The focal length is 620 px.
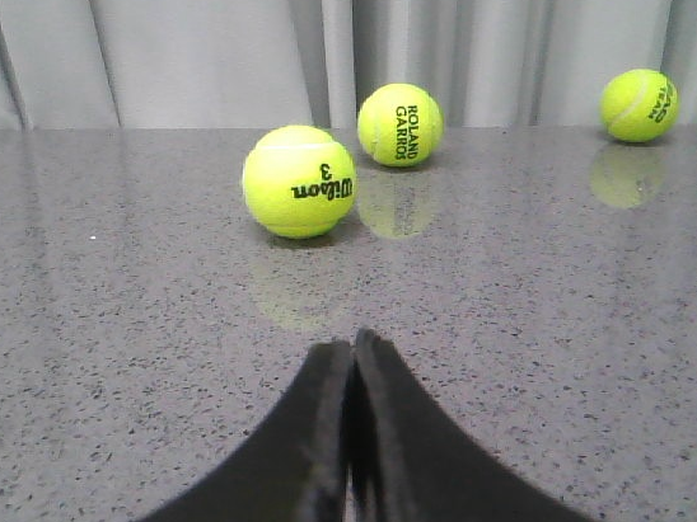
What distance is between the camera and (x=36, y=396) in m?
0.250

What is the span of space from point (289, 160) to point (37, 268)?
0.153m

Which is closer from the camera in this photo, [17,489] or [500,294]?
[17,489]

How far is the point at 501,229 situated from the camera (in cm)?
39.5

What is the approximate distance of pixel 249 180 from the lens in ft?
1.182

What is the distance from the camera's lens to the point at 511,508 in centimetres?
6.6

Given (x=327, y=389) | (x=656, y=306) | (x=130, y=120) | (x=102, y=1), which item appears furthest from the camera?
(x=130, y=120)

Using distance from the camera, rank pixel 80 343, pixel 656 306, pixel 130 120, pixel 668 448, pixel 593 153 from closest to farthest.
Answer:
1. pixel 668 448
2. pixel 80 343
3. pixel 656 306
4. pixel 593 153
5. pixel 130 120

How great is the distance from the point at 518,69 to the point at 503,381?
0.460 m

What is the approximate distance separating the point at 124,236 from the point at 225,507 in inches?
13.83

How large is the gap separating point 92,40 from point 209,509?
24.85 inches

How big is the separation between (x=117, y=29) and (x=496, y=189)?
39.9cm

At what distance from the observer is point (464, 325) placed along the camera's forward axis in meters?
0.292

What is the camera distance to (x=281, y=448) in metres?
0.080

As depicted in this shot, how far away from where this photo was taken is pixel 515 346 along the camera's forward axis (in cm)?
27.7

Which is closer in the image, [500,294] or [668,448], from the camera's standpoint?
[668,448]

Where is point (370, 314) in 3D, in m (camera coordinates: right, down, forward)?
(0.011, 0.026, 0.303)

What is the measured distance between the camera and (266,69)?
0.619 m

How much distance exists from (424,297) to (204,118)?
41.0 cm

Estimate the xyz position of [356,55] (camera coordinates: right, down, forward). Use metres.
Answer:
(0.008, -0.210, 0.629)

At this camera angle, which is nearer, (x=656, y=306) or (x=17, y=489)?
(x=17, y=489)

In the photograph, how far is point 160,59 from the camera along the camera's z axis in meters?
0.613

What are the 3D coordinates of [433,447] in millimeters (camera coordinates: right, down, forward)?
(11, 24, 80)
